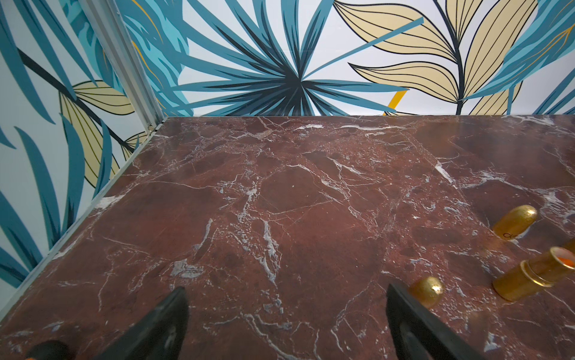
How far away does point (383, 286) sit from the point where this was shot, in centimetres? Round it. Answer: 19 centimetres.
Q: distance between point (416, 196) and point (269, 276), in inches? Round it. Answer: 8 inches.
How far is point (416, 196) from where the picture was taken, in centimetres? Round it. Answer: 26 centimetres.
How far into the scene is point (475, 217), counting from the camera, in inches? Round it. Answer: 9 inches.
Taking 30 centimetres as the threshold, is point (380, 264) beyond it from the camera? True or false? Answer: False.
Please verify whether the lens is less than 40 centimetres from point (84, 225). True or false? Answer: True.
